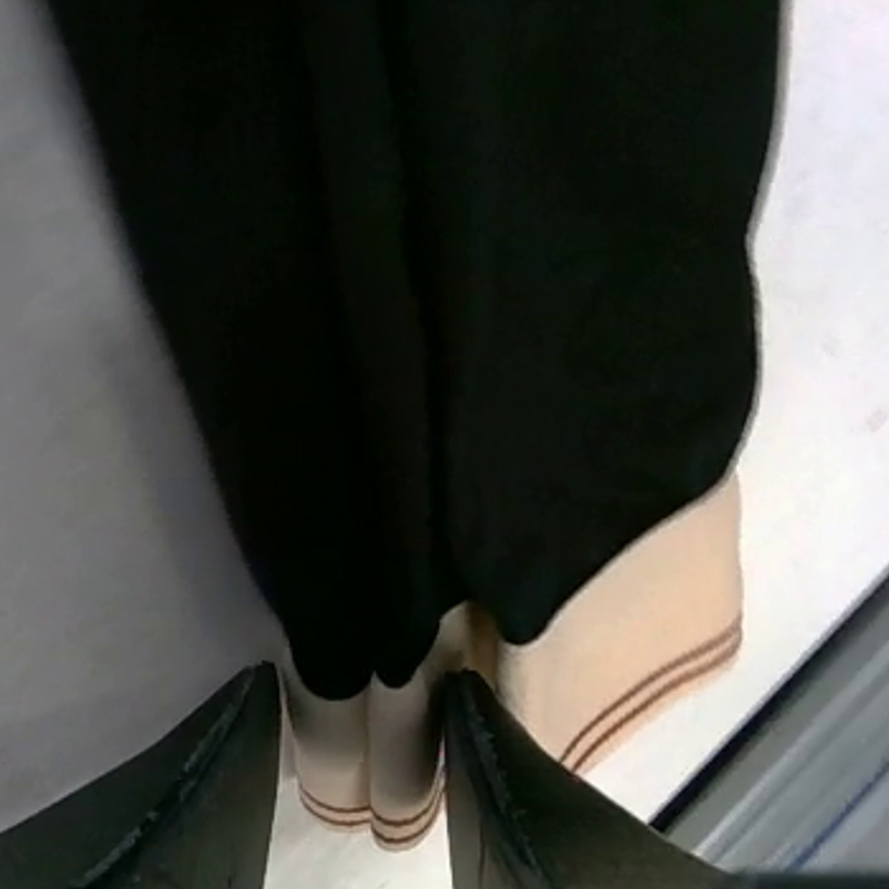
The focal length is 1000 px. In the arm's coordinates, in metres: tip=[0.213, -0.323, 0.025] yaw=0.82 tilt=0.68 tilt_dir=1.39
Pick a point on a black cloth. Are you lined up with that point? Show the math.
Black cloth: at (435, 189)
Going straight down, the gripper lands at: (364, 685)
Gap right in the picture: about 0.012 m
Gap up in the picture: about 0.069 m
Picture right, in the arm's axes = (cos(yaw), sin(yaw)) = (cos(0.82), sin(0.82)) = (0.682, 0.731)
Picture up, in the arm's axes = (-sin(yaw), cos(yaw)) = (-0.731, 0.682)
Move = gap right * picture right + gap up * picture up = 0.012 * (0.682, 0.731) + 0.069 * (-0.731, 0.682) = (-0.042, 0.056) m
Goal = tip + move = (0.213, -0.323) + (-0.042, 0.056) = (0.171, -0.267) m
Length of the move = sqrt((-0.042)^2 + 0.056^2) = 0.070 m
Lined up (within 0.02 m)? 0.070 >= 0.02, so no
